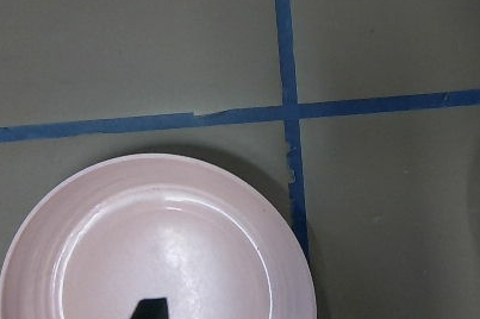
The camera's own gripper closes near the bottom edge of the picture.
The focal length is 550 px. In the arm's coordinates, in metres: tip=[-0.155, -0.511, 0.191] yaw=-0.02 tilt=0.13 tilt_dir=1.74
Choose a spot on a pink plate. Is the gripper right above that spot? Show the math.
Pink plate: pixel (141, 226)
Going straight down, the gripper lands at: (321, 201)
Gap right in the image ≈ -0.122 m
Gap up in the image ≈ -0.014 m
Image right, in the arm's axes = (cos(yaw), sin(yaw)) = (cos(-0.02), sin(-0.02)) = (1.000, -0.020)
Image up, in the arm's axes = (-sin(yaw), cos(yaw)) = (0.020, 1.000)
Move = gap right × image right + gap up × image up = -0.122 × (1.000, -0.020) + (-0.014) × (0.020, 1.000) = (-0.122, -0.012) m
Goal = tip + move = (-0.155, -0.511) + (-0.122, -0.012) = (-0.277, -0.523) m
Distance to move = √((-0.122)² + (-0.012)²) = 0.123 m
Lined up (within 0.02 m)? 0.123 ≥ 0.02, so no
